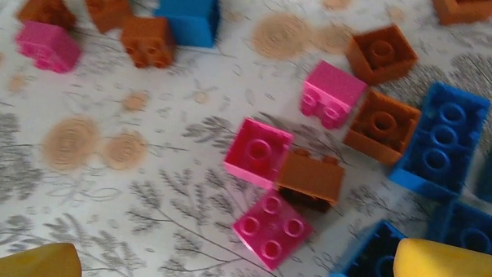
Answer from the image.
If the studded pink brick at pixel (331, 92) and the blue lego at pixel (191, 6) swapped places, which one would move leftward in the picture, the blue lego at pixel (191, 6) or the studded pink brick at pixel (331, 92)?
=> The studded pink brick.
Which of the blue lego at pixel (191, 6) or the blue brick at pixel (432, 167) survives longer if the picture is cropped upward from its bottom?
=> The blue lego.
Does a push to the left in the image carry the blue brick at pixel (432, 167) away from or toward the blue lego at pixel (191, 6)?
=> Toward.
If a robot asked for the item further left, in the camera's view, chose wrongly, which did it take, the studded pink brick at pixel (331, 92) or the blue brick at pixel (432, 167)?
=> The blue brick.
